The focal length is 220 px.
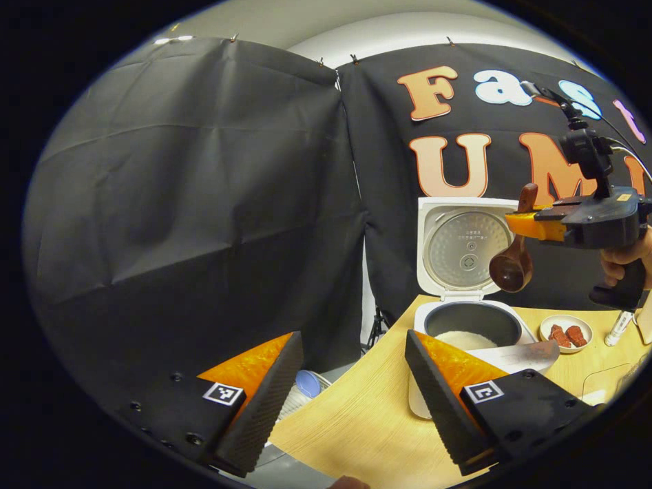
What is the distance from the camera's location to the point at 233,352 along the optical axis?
58.8cm

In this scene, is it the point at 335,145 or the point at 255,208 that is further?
the point at 335,145

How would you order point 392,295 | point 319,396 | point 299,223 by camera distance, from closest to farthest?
point 319,396
point 299,223
point 392,295

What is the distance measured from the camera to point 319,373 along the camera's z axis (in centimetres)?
106.7

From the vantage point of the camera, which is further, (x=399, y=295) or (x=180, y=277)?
(x=399, y=295)

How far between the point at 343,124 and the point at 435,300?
3.347 ft

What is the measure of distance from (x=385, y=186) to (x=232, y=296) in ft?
2.656

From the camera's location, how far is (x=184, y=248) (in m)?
0.469

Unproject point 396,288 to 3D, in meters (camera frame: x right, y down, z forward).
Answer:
(0.347, 0.253, 1.035)

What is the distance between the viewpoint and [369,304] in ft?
3.852

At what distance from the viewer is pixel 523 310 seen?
0.486 meters

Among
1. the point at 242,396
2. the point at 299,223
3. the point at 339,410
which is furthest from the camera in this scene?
the point at 299,223

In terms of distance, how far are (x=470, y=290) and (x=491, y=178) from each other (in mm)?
493

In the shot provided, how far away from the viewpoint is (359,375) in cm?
39.2

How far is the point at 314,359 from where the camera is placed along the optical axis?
978 millimetres

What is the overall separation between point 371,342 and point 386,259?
2.108 ft

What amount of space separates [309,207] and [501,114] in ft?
2.791

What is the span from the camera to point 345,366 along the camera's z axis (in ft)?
3.867

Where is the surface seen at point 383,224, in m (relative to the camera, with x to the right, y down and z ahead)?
(0.266, -0.105, 0.998)

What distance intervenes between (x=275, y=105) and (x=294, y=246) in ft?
2.011

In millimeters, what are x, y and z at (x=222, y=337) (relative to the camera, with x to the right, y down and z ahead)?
(-323, 315, 560)

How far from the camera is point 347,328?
1102 mm

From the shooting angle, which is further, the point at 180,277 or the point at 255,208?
the point at 255,208
